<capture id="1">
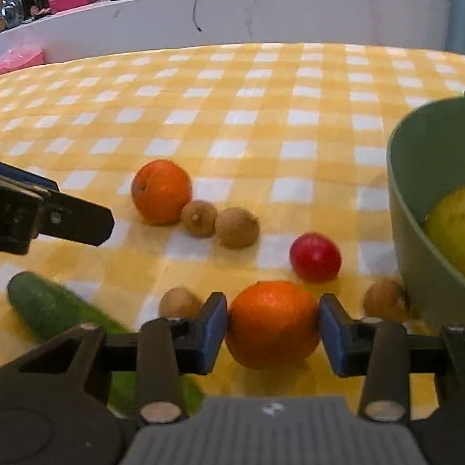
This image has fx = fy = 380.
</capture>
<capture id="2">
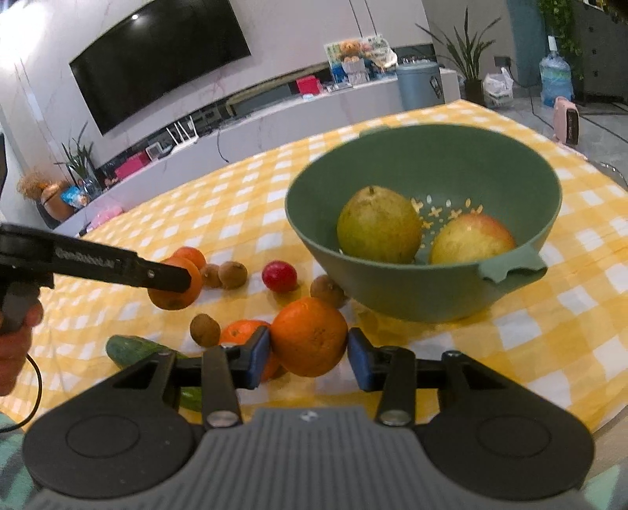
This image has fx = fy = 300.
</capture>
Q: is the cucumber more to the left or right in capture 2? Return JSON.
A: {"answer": "left"}
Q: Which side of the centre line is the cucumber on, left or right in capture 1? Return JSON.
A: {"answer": "left"}
